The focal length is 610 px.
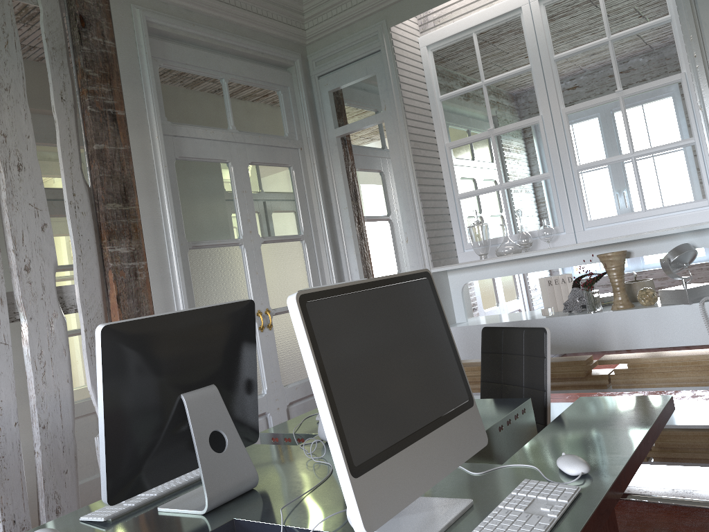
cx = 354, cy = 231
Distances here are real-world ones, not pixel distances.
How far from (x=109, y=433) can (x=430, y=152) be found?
2757 millimetres

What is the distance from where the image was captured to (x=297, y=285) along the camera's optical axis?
3.66m

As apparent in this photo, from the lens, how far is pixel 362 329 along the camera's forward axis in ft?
3.87

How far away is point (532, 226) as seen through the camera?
3554mm

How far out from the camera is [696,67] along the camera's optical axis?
107 inches

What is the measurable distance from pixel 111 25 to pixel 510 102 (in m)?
2.19

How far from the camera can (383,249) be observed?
175 inches

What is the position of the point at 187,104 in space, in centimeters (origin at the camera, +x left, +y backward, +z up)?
(88, -323, 67)

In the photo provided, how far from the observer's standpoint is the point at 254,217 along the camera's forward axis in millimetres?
3449

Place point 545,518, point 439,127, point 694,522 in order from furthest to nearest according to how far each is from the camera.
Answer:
point 439,127 > point 694,522 > point 545,518

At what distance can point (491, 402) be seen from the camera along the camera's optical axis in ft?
6.79

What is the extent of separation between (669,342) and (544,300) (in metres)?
0.75

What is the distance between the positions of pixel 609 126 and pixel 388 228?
177cm

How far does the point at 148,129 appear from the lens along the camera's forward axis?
2930 mm

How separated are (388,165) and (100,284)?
256 centimetres

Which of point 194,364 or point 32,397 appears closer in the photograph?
point 194,364

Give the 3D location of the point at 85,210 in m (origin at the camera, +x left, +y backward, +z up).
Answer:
(1.16, -2.65, 0.09)

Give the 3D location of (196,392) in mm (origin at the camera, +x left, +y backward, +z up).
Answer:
(402, -1558, -408)

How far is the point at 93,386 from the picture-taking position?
2.54 m

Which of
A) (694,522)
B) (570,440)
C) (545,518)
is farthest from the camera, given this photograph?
(694,522)

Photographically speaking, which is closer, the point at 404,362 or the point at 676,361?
the point at 404,362

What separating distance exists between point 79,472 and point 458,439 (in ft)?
11.4

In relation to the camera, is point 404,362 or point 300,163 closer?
point 404,362
